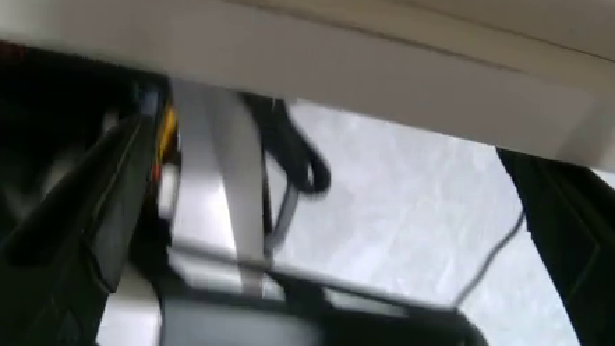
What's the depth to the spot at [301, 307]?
around 28.8cm
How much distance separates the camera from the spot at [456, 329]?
around 31.2cm
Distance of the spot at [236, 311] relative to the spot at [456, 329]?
around 14.7cm
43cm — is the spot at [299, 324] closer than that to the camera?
yes
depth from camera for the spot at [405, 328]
around 30.0cm
